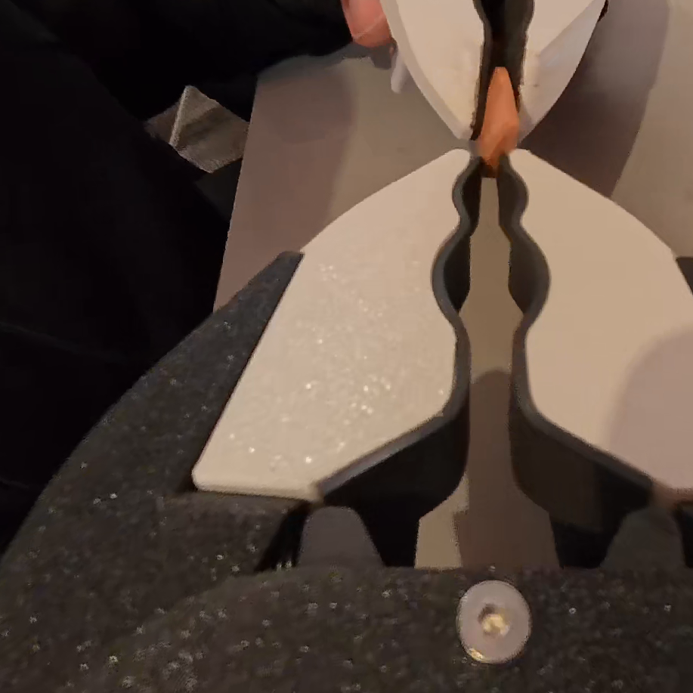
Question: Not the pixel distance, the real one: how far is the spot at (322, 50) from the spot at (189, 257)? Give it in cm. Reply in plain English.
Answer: The vector from the spot at (322, 50) to the spot at (189, 257) has a length of 13.7 cm.

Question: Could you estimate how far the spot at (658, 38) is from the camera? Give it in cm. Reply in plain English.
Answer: In this image, the depth of the spot at (658, 38) is roughly 19.4 cm.

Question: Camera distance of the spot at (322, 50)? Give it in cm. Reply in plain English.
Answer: The spot at (322, 50) sits 33.9 cm from the camera.

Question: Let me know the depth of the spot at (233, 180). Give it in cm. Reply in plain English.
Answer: The image puts the spot at (233, 180) at a depth of 53.2 cm.

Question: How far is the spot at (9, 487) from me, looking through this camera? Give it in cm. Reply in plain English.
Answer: In camera coordinates, the spot at (9, 487) has a depth of 26.3 cm.

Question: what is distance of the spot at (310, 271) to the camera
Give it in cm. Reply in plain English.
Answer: Along the camera's viewing axis, the spot at (310, 271) is 9.5 cm out.

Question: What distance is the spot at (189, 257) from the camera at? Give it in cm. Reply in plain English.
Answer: The spot at (189, 257) appears at a camera distance of 34.4 cm.

